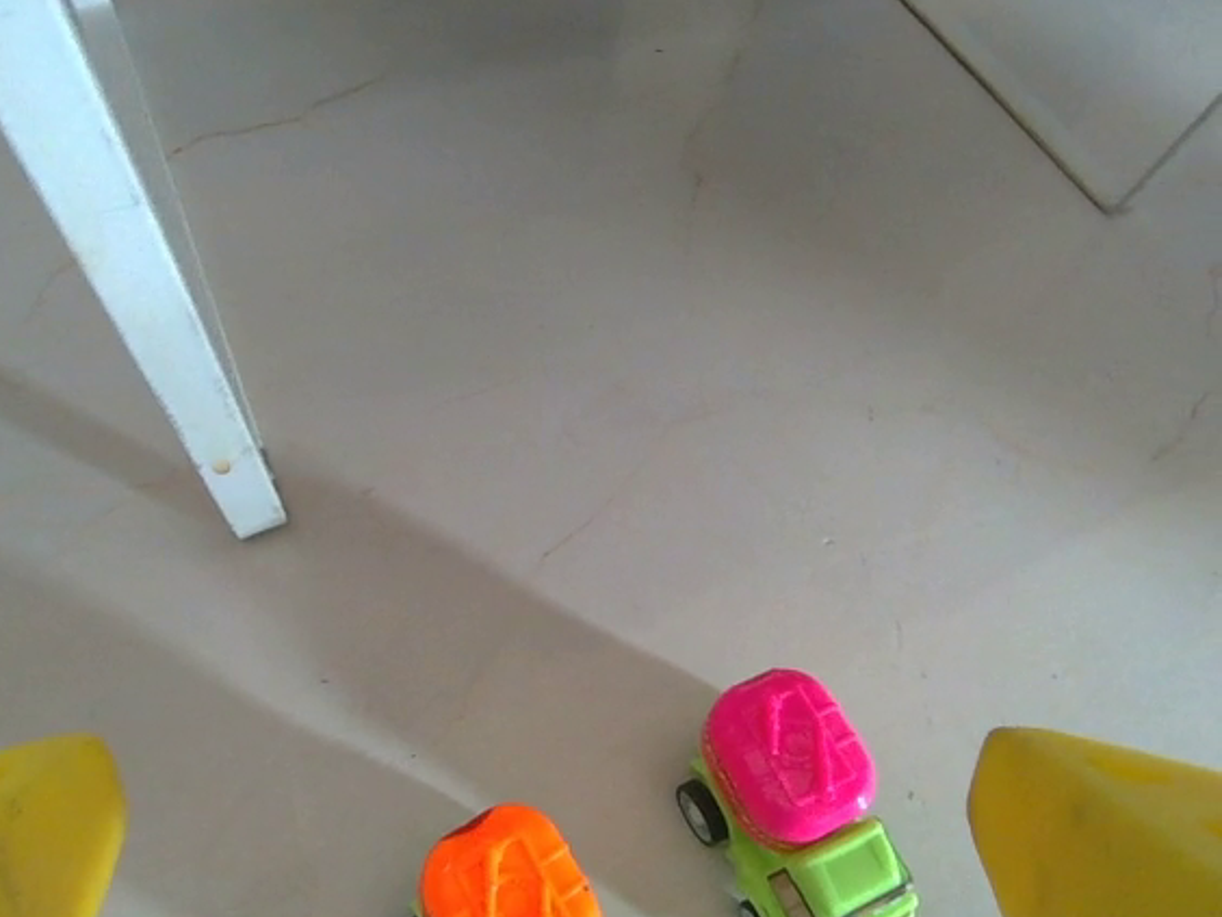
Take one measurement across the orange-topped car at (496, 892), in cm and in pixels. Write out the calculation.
Actual span ≈ 2.9 cm
Endpoints: (417, 892), (594, 892)
Apparent span = 594 - 417 = 177 px
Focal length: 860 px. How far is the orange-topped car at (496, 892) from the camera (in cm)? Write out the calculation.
Distance = focal length × actual span / apparent span = 860 × 2.9 / 177 = 14.1 cm
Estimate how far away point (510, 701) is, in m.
0.18
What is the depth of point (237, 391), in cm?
21.3
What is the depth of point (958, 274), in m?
0.26
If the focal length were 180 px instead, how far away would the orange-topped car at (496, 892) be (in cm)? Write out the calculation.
Distance = focal length × actual span / apparent span = 180 × 2.9 / 177 = 2.9 cm
